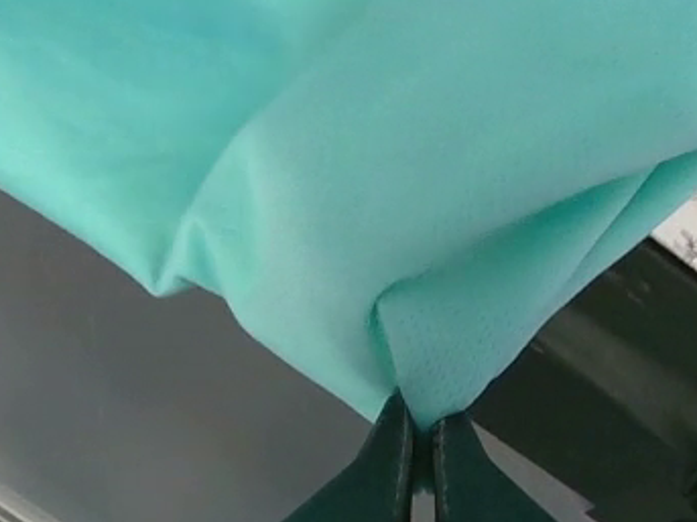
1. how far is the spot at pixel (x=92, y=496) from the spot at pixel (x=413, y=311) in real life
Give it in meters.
It comes to 0.486 meters.
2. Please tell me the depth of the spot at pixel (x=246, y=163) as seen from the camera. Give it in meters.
0.154 meters.
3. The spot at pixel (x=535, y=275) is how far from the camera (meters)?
Approximately 0.130 meters.
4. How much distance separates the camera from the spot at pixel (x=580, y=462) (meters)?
The spot at pixel (x=580, y=462) sits about 0.313 meters away.
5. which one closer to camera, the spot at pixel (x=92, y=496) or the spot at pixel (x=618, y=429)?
The spot at pixel (x=618, y=429), by the look of it.
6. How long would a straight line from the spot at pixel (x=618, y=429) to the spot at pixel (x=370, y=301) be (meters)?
Close to 0.194 meters.
